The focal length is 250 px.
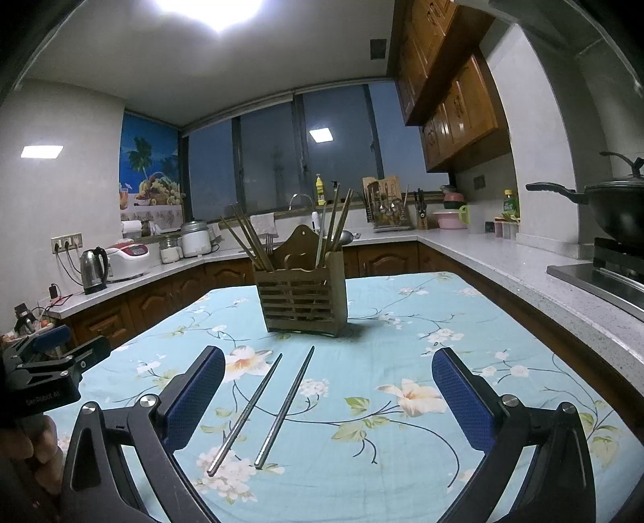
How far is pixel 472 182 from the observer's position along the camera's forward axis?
1525mm

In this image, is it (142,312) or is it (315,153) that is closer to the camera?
(142,312)

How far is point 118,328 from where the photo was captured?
846 millimetres

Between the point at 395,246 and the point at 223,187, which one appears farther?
the point at 223,187

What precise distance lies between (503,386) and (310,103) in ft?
8.161

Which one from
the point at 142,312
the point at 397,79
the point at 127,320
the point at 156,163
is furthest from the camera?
the point at 156,163

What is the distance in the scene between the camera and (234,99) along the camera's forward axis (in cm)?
184.8

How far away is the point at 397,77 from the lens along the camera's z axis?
1.532 meters

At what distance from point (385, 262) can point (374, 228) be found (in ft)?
1.494

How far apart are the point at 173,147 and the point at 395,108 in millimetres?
2254

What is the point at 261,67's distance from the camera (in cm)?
142.6

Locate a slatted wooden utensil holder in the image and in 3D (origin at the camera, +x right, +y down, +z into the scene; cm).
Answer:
[303, 300], at (-3.9, 4.0, 40.7)

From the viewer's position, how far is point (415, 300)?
503 mm

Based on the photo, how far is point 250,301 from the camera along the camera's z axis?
64.0cm

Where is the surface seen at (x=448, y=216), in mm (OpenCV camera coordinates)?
(838, -411, 1529)

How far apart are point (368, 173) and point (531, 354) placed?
201.0 cm

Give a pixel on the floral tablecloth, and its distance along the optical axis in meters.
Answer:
[403,346], 0.333 meters

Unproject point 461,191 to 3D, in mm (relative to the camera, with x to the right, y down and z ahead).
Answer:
(1119, -706, 1766)

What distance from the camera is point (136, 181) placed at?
1.570m
